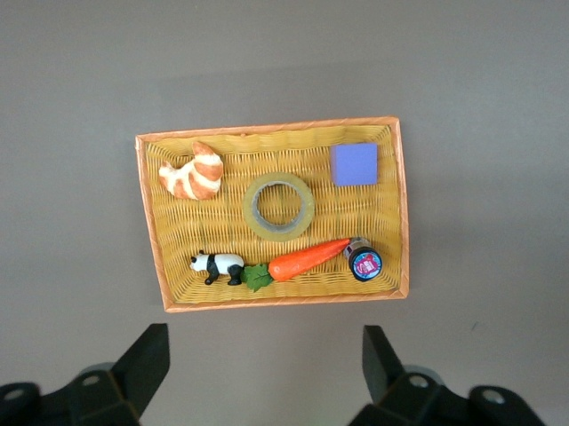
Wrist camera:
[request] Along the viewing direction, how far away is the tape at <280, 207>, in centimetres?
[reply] 58.5 cm.
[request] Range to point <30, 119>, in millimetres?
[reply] 567 mm.
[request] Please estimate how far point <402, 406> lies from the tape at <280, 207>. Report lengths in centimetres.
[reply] 49.9 cm.
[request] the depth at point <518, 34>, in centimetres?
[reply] 54.2 cm.
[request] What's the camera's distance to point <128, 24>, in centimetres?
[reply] 54.3 cm.
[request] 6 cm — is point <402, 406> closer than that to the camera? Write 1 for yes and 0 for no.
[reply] 0
